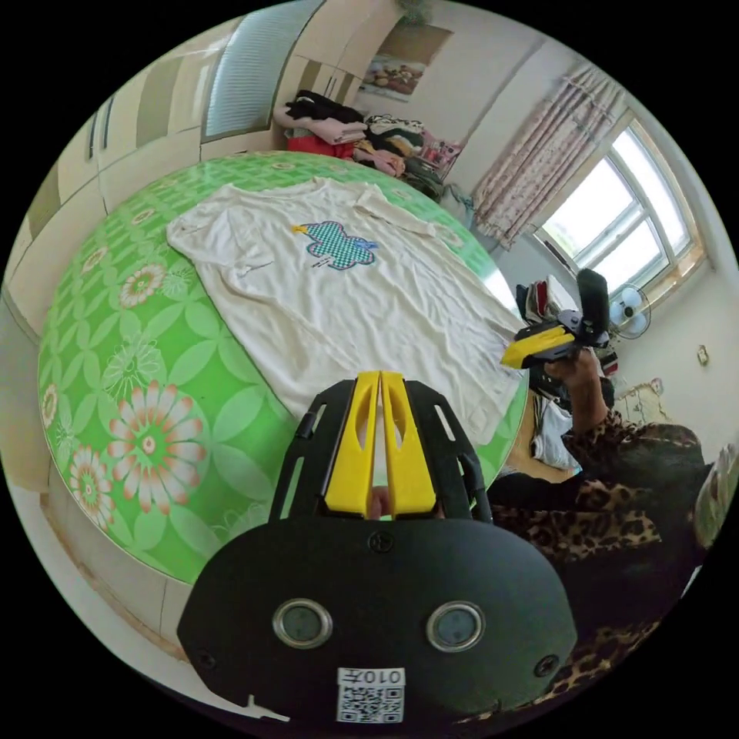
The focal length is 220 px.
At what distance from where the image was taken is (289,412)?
0.672 feet

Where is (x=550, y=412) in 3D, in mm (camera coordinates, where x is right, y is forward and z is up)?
(888, 839, -179)

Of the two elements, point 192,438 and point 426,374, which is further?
point 426,374

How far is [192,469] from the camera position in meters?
0.149

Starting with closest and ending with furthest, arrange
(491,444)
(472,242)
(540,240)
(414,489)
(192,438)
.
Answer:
1. (414,489)
2. (192,438)
3. (491,444)
4. (472,242)
5. (540,240)

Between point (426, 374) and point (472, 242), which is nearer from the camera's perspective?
point (426, 374)

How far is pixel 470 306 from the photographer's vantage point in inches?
15.38

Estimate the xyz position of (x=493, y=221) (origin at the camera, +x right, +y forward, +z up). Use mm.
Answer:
(1033, 1371, 1314)

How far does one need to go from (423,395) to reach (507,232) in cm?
220.0

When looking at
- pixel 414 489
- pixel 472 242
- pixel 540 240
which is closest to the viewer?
pixel 414 489

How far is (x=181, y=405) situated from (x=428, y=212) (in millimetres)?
784

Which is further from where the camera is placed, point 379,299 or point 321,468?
point 379,299

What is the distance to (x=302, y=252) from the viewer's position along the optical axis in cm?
29.8

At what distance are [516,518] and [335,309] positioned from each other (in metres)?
0.565

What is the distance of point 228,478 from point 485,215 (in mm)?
2194

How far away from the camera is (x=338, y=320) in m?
0.268

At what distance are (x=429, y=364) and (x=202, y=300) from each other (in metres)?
0.311

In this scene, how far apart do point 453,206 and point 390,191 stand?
1284mm

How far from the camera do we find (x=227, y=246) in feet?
0.831

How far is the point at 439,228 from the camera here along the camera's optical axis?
527 mm

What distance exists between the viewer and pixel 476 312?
0.390 metres

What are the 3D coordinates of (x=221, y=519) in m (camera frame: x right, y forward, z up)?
(-0.137, 0.142, -0.130)

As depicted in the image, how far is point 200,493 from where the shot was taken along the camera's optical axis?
144 millimetres
